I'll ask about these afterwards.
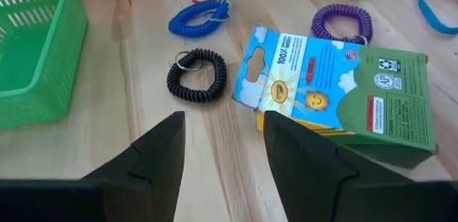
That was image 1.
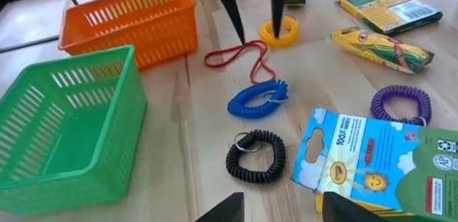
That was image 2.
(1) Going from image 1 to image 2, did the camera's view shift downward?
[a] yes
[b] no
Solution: [b]
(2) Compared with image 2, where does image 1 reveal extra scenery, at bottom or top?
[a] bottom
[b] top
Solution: [a]
